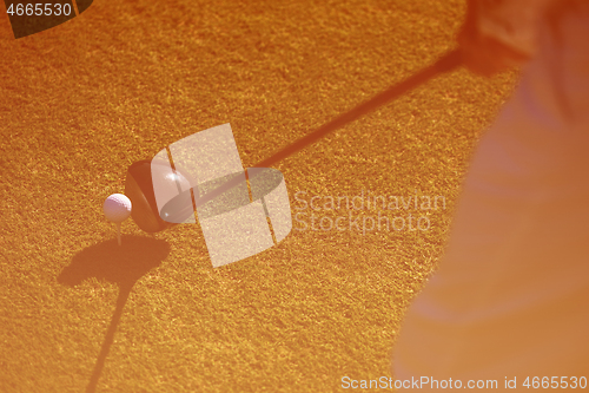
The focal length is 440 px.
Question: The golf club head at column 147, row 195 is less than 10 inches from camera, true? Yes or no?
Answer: no

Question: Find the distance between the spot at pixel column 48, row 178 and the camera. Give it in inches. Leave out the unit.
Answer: 25.9

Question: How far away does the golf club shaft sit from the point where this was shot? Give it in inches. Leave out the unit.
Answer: 25.2

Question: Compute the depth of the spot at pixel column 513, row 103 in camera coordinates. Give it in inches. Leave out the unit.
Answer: 24.6

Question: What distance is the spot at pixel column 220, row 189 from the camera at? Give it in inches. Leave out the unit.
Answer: 25.3

